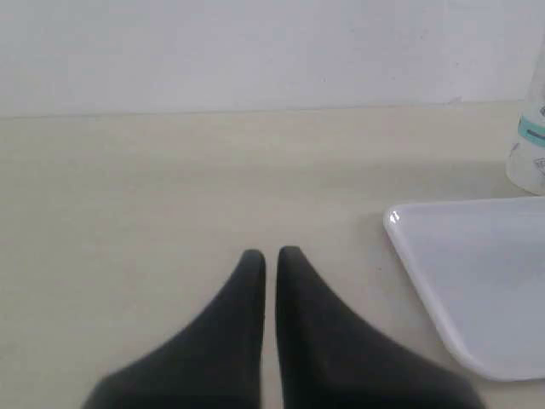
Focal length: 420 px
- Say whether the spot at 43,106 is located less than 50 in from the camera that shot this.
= yes
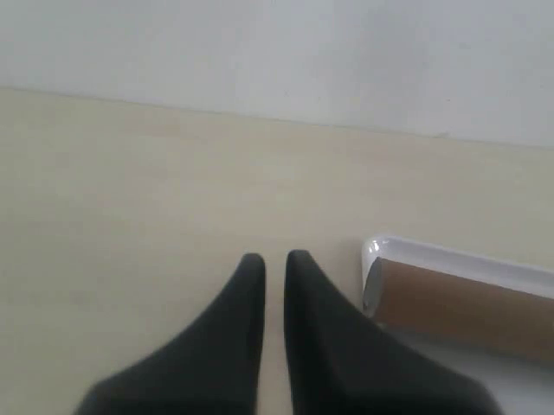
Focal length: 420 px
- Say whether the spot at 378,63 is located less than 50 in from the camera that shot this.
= yes
